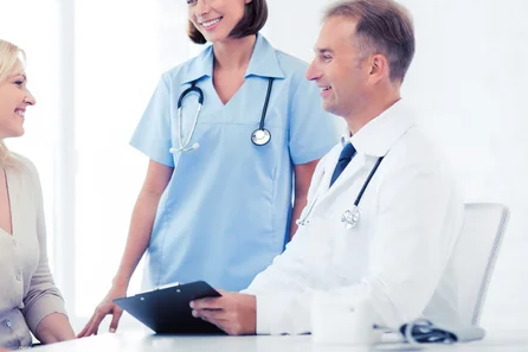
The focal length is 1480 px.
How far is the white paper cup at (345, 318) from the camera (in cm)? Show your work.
Opposite edges: (310, 318), (375, 318)
True size ~ 10.4 cm
Size in pixels = 375 - 310 = 65 px
Depth = focal length * true size / size in pixels = 1480 * 10.4 / 65 = 236.8 cm
